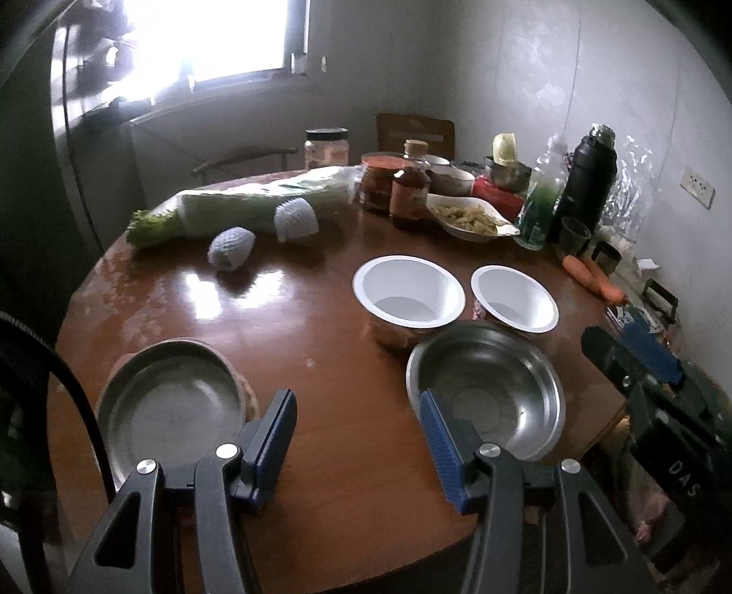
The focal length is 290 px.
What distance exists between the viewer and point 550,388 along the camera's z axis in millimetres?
209

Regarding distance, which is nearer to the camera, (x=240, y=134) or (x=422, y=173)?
(x=422, y=173)

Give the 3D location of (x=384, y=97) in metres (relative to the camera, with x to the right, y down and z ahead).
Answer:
(0.101, -1.036, 1.223)

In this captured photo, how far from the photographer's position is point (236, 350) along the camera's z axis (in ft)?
0.87

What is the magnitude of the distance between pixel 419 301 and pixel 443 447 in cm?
25.0

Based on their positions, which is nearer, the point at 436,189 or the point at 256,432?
the point at 256,432

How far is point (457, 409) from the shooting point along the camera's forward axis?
229 millimetres

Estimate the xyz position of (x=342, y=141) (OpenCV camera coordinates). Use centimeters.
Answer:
(-4.9, -33.7, 55.6)

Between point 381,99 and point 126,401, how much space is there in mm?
1556

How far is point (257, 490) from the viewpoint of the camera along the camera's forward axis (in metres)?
0.06

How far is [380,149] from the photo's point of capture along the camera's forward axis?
1207 millimetres

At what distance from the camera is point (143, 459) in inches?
5.49

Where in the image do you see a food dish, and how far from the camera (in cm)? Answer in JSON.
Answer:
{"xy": [471, 217], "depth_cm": 48.7}

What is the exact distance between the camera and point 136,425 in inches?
6.20

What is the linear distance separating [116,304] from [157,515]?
40.0cm

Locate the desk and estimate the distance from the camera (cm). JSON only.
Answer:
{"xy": [317, 321], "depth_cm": 30.4}

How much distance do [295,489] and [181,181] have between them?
1415 millimetres

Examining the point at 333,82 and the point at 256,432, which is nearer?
the point at 256,432

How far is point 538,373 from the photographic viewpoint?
0.22 meters
